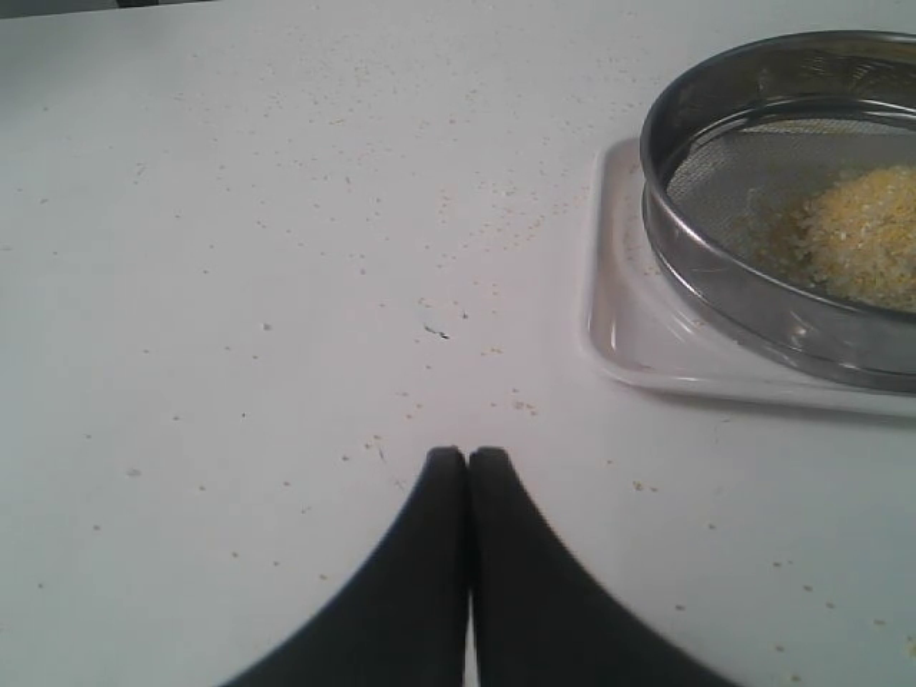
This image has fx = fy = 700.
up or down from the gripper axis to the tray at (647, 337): Down.
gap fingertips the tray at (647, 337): 214 millimetres.
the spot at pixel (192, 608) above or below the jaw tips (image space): Below.
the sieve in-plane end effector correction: Right 179 millimetres, then up 33 millimetres.
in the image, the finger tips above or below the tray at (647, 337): Below.
